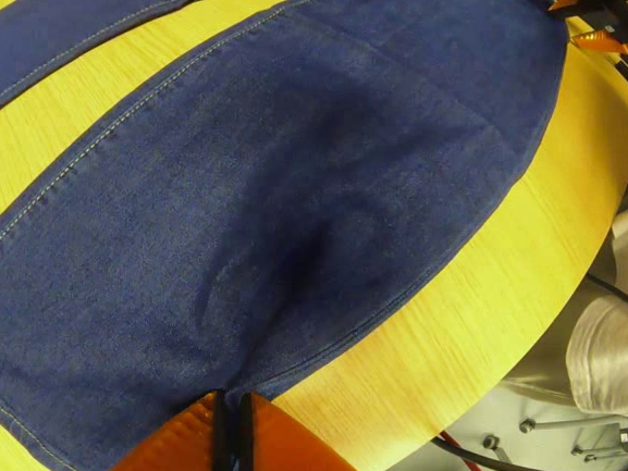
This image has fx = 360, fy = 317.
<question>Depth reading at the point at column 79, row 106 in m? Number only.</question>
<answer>0.153</answer>
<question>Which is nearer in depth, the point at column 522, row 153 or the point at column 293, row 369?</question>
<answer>point at column 293, row 369</answer>
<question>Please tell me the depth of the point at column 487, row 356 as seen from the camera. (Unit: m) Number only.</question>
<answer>0.153</answer>
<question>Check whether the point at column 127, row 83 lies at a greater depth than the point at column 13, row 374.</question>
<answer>yes</answer>
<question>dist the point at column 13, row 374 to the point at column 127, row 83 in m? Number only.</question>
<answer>0.189</answer>
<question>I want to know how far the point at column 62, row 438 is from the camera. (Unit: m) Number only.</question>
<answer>0.101</answer>
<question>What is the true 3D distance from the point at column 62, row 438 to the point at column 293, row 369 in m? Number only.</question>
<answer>0.116</answer>
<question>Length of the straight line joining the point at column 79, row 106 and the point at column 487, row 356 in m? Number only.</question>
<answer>0.268</answer>
